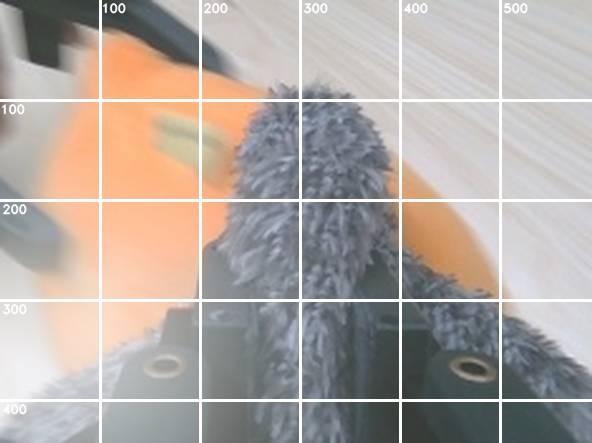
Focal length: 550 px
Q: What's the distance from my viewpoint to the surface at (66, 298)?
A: 126 mm
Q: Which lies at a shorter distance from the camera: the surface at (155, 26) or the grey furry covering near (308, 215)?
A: The grey furry covering near (308, 215)
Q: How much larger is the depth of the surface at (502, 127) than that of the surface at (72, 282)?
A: 143 mm
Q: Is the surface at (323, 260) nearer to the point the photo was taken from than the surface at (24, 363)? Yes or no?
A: Yes
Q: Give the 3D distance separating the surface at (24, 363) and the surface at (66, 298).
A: 110 mm
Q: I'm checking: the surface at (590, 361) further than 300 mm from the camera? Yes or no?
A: No
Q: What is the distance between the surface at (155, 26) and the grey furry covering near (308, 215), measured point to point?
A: 109 mm
